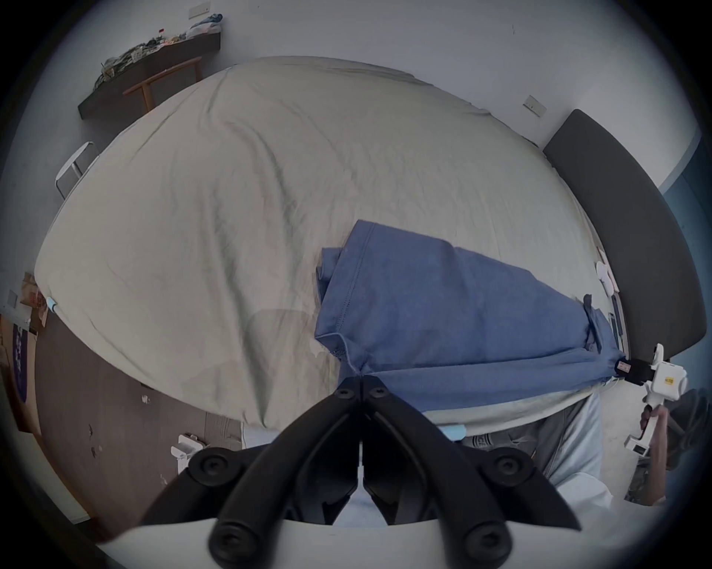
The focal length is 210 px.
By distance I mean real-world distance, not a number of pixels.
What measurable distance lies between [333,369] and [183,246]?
22.0 centimetres

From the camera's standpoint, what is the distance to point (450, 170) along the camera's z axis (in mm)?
347

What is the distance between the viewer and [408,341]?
177 millimetres

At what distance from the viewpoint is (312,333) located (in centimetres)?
18.4

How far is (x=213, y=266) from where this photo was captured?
0.638 ft

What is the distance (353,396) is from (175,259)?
0.24m

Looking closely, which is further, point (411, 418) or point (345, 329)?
point (345, 329)

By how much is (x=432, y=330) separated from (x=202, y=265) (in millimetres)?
248

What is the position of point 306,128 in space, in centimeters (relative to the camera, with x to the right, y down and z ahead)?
(-9.1, -28.9, 31.2)

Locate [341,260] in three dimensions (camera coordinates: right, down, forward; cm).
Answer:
(-1.4, -2.3, 19.4)

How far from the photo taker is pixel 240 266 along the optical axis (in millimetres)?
201

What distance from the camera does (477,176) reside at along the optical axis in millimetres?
368

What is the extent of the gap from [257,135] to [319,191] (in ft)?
0.63

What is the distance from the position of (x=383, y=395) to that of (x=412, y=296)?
12.3 cm

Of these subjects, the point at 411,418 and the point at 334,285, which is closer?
the point at 411,418

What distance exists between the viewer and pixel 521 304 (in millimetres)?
219

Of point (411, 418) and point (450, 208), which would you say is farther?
point (450, 208)

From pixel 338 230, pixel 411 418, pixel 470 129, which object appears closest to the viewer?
pixel 411 418

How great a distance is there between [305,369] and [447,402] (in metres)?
0.12

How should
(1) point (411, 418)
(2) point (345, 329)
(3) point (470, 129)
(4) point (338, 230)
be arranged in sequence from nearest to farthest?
(1) point (411, 418), (2) point (345, 329), (4) point (338, 230), (3) point (470, 129)

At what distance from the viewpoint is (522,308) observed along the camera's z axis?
8.54 inches

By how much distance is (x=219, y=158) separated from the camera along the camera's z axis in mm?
249

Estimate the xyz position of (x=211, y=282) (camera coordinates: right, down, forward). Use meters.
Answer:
(-0.152, -0.003, 0.188)
